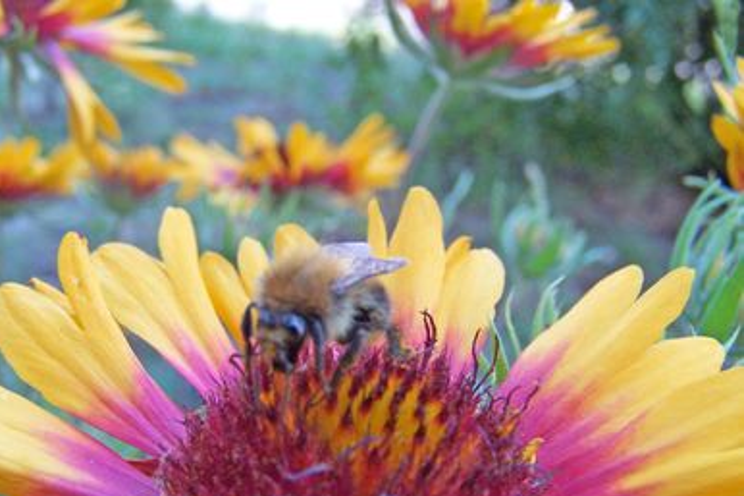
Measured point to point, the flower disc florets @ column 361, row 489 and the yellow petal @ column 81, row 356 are 2.6 cm apart.
